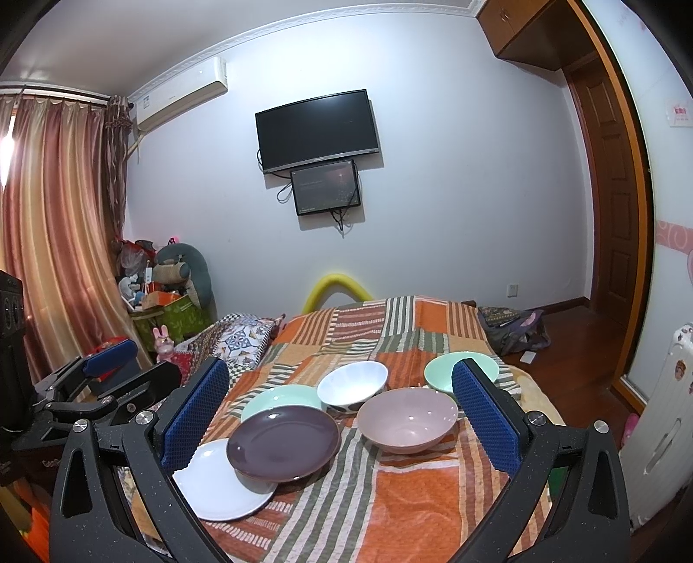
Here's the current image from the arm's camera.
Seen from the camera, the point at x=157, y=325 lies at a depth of 144 centimetres.
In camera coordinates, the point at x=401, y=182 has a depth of 154 centimetres.
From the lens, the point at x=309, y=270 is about 175 centimetres away.
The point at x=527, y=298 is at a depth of 168 centimetres.
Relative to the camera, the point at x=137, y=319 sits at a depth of 144 centimetres.
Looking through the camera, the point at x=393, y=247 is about 166 centimetres away.
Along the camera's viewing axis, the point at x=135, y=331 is 144 centimetres out.
